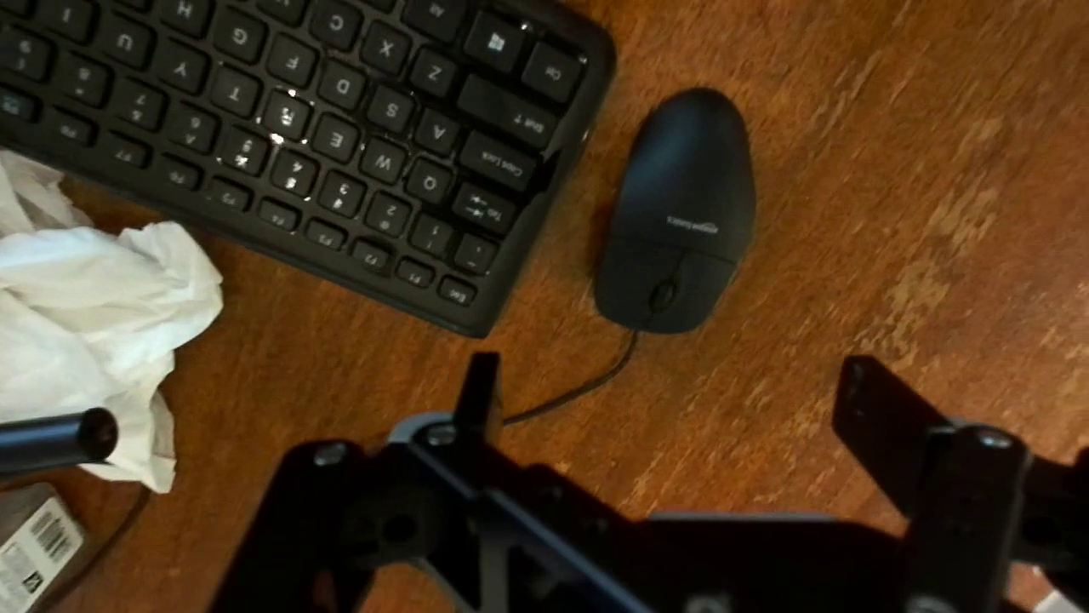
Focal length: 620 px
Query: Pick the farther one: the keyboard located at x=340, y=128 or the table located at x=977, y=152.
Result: the table
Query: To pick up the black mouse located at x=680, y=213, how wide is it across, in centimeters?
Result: 6.0 cm
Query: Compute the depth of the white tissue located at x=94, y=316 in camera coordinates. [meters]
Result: 0.260 m
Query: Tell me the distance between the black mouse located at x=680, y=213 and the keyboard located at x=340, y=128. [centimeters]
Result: 13.5 cm
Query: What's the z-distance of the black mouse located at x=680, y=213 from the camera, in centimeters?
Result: 24.9 cm
